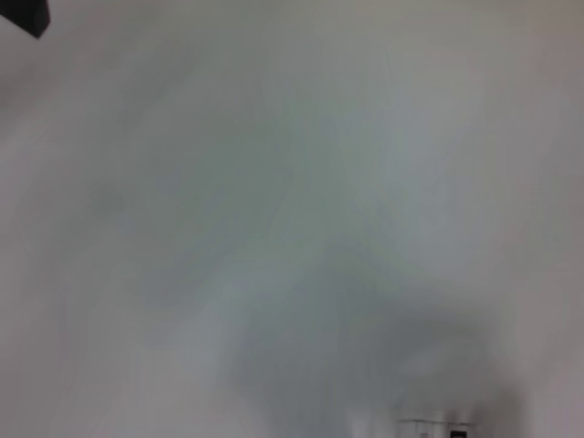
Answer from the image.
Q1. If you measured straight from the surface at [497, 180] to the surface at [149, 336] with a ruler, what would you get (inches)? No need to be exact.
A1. It comes to 5 inches.

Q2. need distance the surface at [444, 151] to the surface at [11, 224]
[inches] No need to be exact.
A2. That's roughly 7 inches.

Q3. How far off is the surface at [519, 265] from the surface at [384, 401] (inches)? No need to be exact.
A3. Estimated: 3 inches.

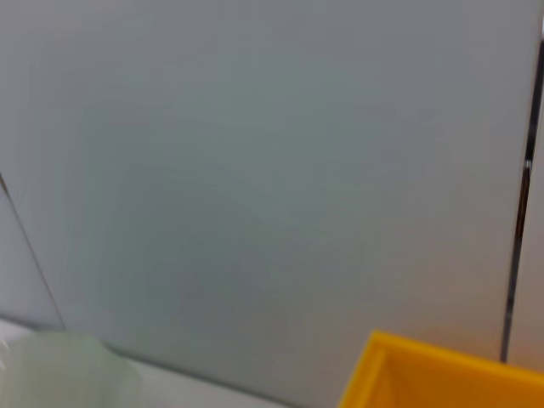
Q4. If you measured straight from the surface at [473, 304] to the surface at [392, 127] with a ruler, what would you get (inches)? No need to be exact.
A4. It comes to 5 inches.

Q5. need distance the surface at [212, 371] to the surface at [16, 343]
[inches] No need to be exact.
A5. That's roughly 7 inches.

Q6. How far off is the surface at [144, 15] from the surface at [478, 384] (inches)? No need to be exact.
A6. Estimated: 11 inches.

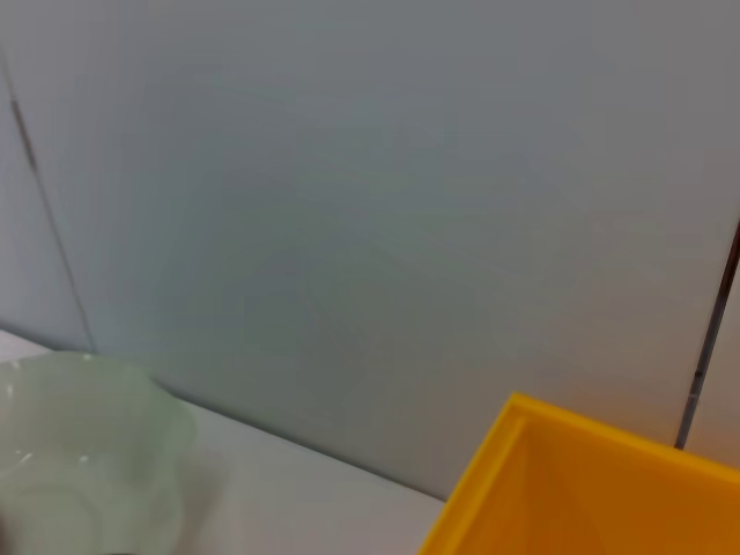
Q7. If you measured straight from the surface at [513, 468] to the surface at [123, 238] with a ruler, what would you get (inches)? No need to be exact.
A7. It comes to 11 inches.

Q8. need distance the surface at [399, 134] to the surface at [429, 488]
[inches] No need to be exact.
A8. That's roughly 9 inches.

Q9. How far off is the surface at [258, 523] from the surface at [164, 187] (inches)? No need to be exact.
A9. Estimated: 8 inches.

